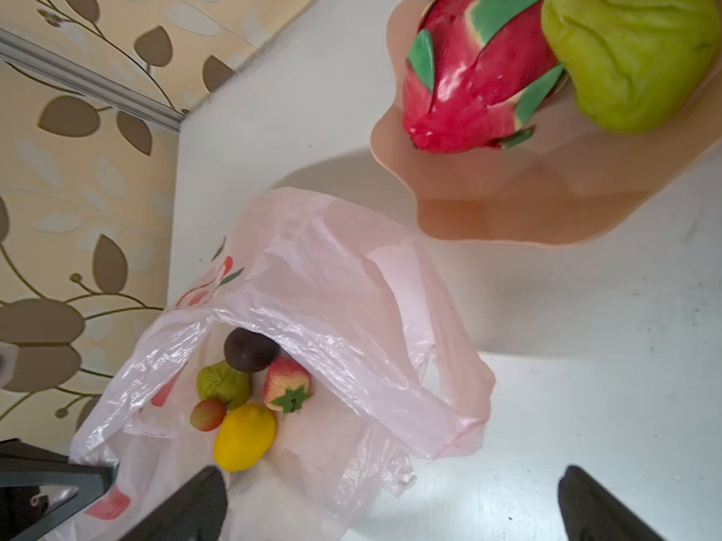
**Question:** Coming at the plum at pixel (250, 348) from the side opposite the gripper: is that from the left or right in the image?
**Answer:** left

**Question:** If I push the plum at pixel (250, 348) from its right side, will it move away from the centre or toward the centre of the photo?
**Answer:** away from the centre

